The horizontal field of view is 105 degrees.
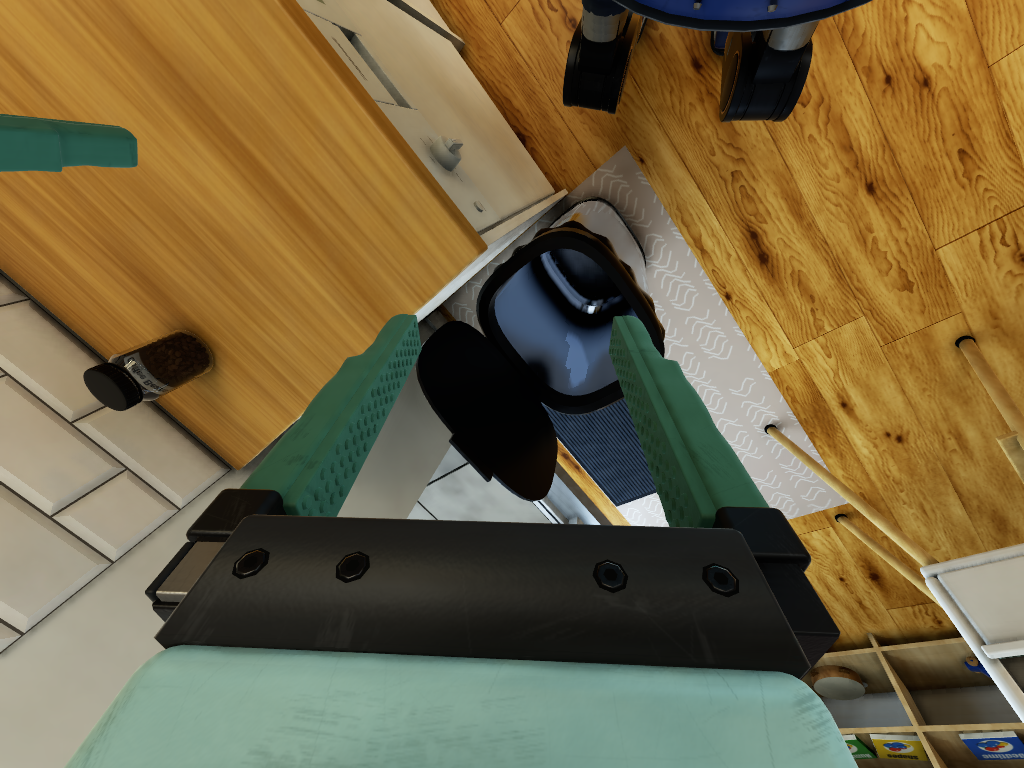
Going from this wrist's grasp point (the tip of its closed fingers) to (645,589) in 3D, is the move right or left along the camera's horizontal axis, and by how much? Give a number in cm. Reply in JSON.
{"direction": "right", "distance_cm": 1.7}

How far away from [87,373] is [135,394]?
0.053 metres

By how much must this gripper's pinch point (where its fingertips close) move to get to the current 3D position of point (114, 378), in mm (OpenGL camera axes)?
(-488, -15, -314)

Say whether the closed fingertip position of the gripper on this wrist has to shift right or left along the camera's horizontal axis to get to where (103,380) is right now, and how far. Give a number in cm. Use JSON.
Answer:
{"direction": "left", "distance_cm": 50.4}

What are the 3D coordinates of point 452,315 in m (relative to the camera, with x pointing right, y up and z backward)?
(-0.225, 0.259, -1.483)

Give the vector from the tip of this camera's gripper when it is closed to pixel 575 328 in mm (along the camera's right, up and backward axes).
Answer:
(179, 135, -943)

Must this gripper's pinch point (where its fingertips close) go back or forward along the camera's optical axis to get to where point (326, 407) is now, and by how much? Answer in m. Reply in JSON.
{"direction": "back", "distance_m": 0.060}

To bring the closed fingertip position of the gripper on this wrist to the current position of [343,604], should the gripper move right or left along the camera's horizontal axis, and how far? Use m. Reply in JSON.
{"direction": "left", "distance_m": 0.023}

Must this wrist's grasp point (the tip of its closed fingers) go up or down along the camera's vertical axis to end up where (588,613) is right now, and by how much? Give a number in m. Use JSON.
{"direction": "down", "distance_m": 0.051}

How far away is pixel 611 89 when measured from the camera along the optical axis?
69.1 centimetres

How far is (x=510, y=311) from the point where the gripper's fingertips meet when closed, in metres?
0.698

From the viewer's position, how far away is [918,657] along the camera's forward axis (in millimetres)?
1648

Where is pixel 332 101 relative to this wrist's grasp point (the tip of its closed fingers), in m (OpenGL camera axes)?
(-0.173, 0.249, -0.209)

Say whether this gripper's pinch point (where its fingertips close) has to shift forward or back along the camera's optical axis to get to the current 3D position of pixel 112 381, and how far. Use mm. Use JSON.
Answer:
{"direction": "forward", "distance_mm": 312}

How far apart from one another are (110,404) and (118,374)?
0.052 metres

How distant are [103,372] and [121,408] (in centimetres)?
5.2

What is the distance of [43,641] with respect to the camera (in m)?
0.487

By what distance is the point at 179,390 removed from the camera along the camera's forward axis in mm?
651

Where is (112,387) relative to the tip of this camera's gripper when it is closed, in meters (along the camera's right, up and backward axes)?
(-0.495, -0.026, -0.318)

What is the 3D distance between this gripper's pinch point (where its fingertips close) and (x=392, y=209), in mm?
321
